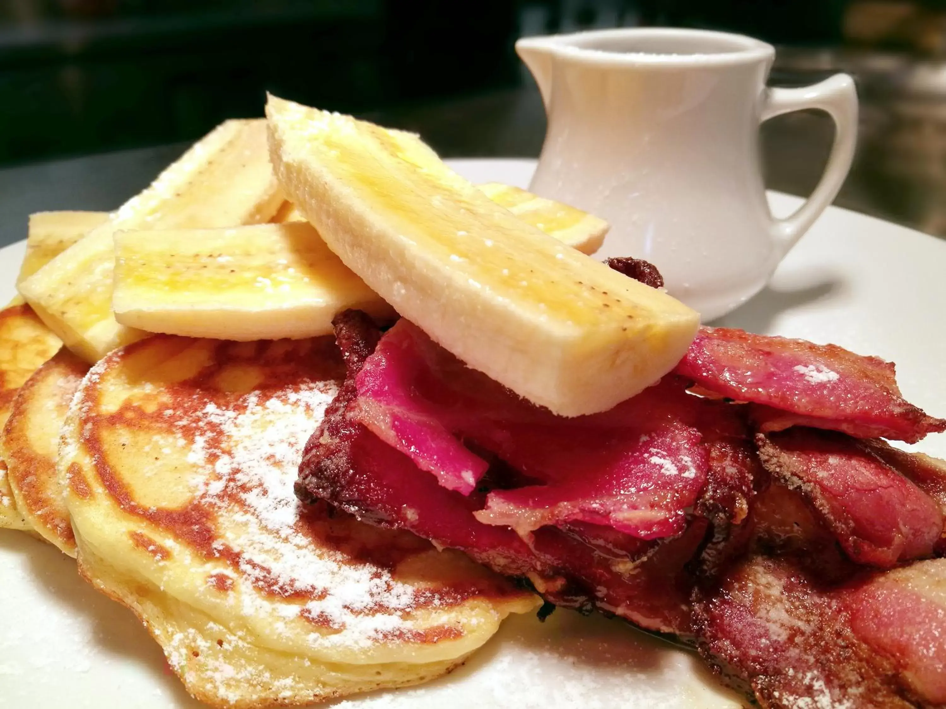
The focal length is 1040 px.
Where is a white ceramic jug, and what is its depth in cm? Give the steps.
Pixel: (677, 150)
Opposite edges: (521, 40), (797, 238)
Span in the image = sqrt((797 - 521)**2 + (238 - 40)**2) = 340 px
Actual span ~ 8.3 cm
Distance from the camera = focal length * actual span / span in the image = 1040 * 8.3 / 340 = 25.4 cm
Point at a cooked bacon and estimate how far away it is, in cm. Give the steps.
Pixel: (501, 549)
Opposite edges: (312, 440), (691, 583)
Span in the image = sqrt((691 - 312)**2 + (583 - 440)**2) = 405 px
Actual span ~ 7.2 cm
Distance from the camera = focal length * actual span / span in the image = 1040 * 7.2 / 405 = 18.5 cm
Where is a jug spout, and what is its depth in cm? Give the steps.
Pixel: (538, 62)
Opposite edges: (532, 37), (548, 109)
Span in the image = sqrt((548 - 532)**2 + (109 - 37)**2) = 74 px
Actual span ~ 1.9 cm
Distance from the camera = focal length * actual span / span in the image = 1040 * 1.9 / 74 = 26.7 cm
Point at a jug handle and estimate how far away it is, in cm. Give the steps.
Pixel: (837, 159)
Opposite edges: (784, 253), (830, 77)
Span in the image = sqrt((830 - 784)**2 + (253 - 77)**2) = 182 px
Actual span ~ 4.6 cm
Distance from the camera = focal length * actual span / span in the image = 1040 * 4.6 / 182 = 26.3 cm
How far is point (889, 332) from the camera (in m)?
0.262
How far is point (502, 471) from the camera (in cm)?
18.9
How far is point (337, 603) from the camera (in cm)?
18.1
